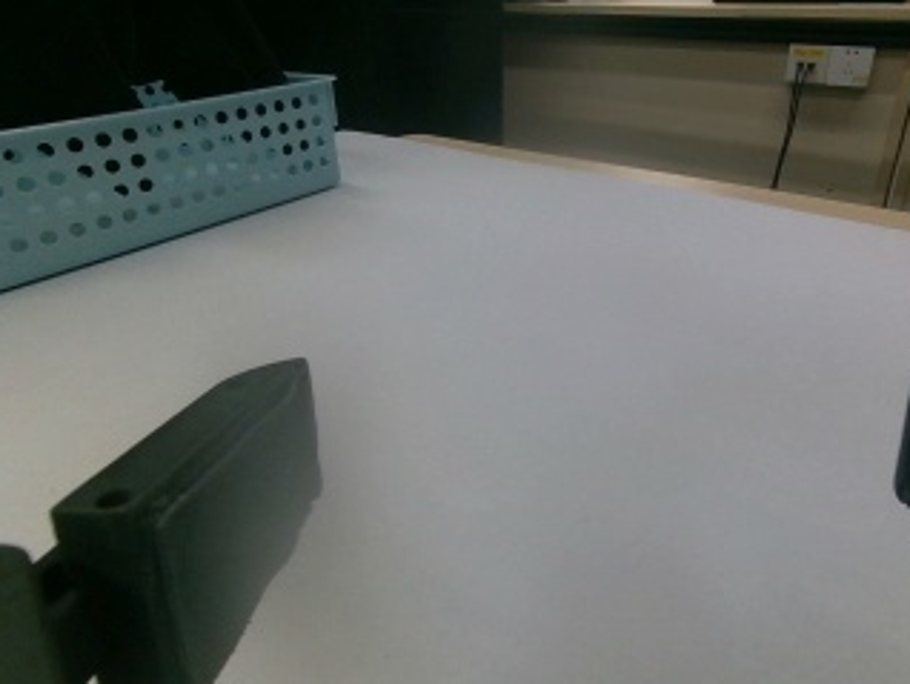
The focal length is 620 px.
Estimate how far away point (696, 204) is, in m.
0.45
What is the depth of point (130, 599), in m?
0.06
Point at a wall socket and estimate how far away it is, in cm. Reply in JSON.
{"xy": [839, 61], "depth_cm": 127.9}
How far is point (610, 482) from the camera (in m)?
0.22
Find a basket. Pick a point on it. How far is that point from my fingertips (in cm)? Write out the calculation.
Where the fingertips would meet: pixel (600, 376), depth ≈ 11.2 cm
Basket: pixel (72, 190), depth ≈ 35.6 cm
Forward = object depth - fingertip depth = 35.6 - 11.2 = 24.4 cm
Right of the fingertips ≈ -28.5 cm
Down from the fingertips ≈ -9.3 cm
Total distance = √(forward² + right² + down²) = √(24.4² + (-28.5)² + (-9.3)²) = 38.7 cm
